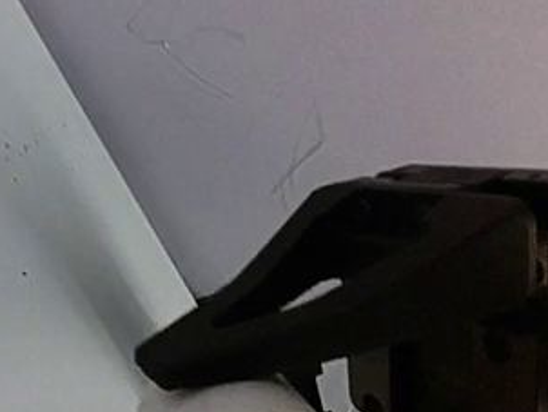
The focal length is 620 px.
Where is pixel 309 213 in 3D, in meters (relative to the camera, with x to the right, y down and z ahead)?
(0.009, 0.002, 0.152)

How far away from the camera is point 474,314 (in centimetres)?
12.1

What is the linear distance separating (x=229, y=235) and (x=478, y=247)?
24.68 inches

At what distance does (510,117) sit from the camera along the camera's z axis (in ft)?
2.11

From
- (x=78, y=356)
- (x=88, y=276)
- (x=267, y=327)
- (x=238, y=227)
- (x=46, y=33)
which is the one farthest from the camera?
(x=238, y=227)

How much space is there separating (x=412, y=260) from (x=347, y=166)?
1.886 ft

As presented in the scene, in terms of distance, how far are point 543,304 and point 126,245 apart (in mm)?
544

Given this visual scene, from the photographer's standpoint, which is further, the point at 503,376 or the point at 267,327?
the point at 503,376

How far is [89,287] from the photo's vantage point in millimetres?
550

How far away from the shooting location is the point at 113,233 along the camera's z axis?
62.2cm

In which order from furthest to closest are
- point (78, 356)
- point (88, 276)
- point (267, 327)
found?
1. point (88, 276)
2. point (78, 356)
3. point (267, 327)

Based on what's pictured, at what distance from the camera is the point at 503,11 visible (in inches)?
23.55

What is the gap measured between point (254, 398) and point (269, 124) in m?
0.59

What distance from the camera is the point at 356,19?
2.037 ft

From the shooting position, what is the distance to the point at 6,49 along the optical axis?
55.5 centimetres

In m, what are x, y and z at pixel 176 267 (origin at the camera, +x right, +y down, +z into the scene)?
(-0.119, 0.077, 0.756)

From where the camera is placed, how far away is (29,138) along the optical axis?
54.3 cm

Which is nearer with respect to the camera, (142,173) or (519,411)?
(519,411)

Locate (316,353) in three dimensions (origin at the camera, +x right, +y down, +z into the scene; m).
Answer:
(0.008, 0.027, 0.112)

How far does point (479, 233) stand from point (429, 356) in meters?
0.06

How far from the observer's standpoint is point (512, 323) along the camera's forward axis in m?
0.14

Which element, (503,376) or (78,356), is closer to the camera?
(503,376)

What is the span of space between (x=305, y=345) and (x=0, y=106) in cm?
49.2
